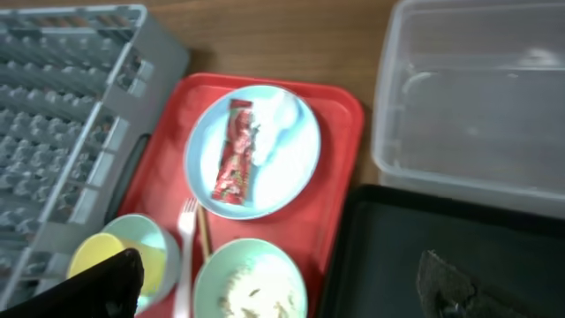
What depth would a depth sensor at the camera report for the tub at (478, 97)?
A: 0.157 m B: 0.675 m C: 0.075 m D: 0.325 m
D
How far is the black tray at (398, 256) displaced sideways from the gripper fingers?
A: right 0.123 m B: left 0.123 m
A
Estimate how far from the lens the black tray at (398, 256) is.
A: 0.297 m B: 0.149 m C: 0.590 m D: 1.176 m
A
Is the tub at (478, 97) on the gripper's right or left side?
A: right B: left
A
